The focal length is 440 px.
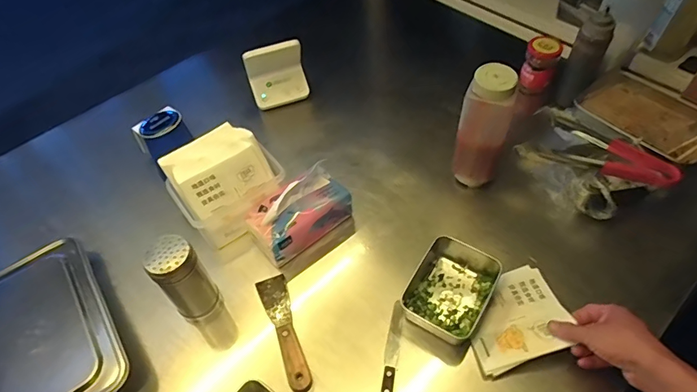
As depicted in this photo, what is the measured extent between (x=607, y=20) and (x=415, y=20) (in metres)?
0.636

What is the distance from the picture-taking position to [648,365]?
47.7cm

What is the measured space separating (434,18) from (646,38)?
1.748 feet

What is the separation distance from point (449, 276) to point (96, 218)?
25.41 inches

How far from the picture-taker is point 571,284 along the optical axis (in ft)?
2.357

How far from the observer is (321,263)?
2.469 ft

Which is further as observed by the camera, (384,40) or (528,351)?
(384,40)

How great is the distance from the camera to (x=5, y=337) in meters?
0.600

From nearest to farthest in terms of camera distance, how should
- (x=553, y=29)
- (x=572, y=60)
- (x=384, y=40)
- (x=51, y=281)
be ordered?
(x=51, y=281) → (x=572, y=60) → (x=553, y=29) → (x=384, y=40)

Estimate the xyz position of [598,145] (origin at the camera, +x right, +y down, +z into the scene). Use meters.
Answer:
(0.434, -0.088, 0.765)

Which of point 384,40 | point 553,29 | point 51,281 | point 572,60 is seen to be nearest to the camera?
point 51,281

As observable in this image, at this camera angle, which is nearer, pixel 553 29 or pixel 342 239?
pixel 342 239

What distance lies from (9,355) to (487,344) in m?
0.657

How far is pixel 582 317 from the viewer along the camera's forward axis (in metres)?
0.609

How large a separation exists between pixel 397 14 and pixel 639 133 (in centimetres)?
78.8

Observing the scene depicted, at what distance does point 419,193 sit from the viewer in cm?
79.7

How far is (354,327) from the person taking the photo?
0.687 metres

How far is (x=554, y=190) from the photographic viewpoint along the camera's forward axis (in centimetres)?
75.8

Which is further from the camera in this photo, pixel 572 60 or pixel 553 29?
pixel 553 29

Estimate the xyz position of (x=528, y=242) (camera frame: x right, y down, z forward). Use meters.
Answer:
(0.309, 0.080, 0.755)

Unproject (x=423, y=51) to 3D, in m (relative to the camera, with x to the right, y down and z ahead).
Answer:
(0.232, -0.446, 1.356)

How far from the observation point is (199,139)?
0.737m

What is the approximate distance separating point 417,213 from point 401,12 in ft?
2.661
